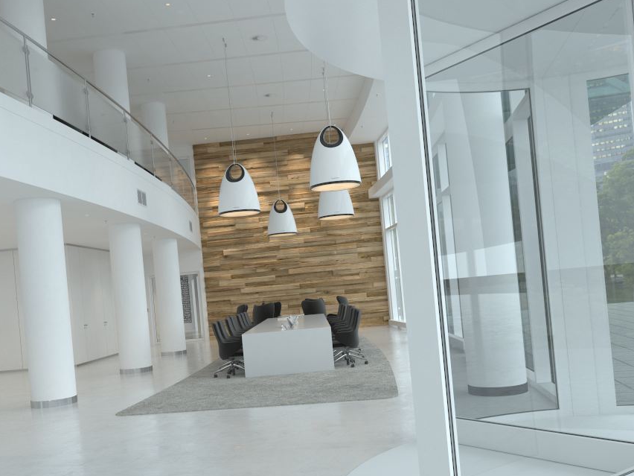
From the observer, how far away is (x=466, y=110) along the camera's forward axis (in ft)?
8.50

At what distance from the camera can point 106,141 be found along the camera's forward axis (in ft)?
38.4

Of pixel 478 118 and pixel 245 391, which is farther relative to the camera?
pixel 245 391

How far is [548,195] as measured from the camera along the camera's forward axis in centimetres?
238

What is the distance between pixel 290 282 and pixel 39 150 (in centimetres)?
1385

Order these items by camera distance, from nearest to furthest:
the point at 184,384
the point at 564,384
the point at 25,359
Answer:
1. the point at 564,384
2. the point at 184,384
3. the point at 25,359

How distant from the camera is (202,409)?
8.08 meters

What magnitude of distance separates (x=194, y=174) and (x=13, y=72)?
550 inches

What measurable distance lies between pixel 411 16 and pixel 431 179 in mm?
667

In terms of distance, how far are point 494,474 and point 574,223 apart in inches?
38.9

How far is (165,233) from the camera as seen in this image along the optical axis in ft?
53.3

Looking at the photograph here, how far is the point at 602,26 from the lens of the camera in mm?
2303

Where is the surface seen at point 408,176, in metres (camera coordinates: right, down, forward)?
(0.38, -0.25, 2.77)

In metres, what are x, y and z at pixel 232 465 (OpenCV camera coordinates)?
(-0.69, 1.86, 5.26)

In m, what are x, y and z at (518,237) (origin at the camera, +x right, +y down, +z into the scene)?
(0.73, 0.00, 2.45)

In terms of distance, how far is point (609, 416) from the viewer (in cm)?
225

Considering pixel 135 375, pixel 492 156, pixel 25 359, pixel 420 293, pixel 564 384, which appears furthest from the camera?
pixel 25 359

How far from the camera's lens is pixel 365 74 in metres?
5.67

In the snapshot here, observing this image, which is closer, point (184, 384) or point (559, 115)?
point (559, 115)

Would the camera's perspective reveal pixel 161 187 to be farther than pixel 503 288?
Yes

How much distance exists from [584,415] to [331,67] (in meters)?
14.8

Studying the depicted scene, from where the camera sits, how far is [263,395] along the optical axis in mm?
8818

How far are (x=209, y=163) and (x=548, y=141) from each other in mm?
20910
